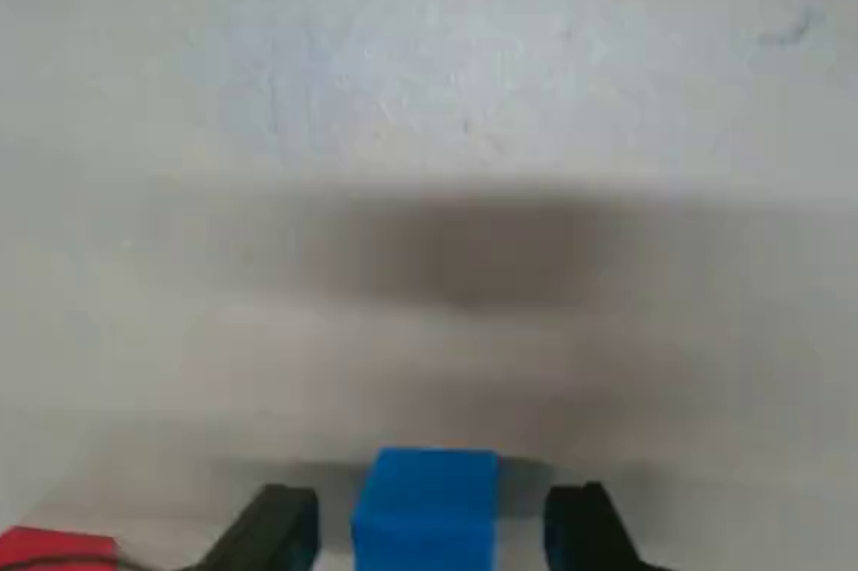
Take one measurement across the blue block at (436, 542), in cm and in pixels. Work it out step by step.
Real size ≈ 3.4 cm
Edge pixels: (353, 540), (494, 544)
Apparent size = √((494 - 353)² + (544 - 540)²) = 141 px
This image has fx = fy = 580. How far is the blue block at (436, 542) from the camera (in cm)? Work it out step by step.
Depth = focal length · real size / apparent size = 580 · 3.4 / 141 = 14.0 cm
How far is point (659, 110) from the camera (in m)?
0.143
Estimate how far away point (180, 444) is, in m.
0.176
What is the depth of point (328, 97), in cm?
14.6
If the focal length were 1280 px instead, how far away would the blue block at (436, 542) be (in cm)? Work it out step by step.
Depth = focal length · real size / apparent size = 1280 · 3.4 / 141 = 30.9 cm
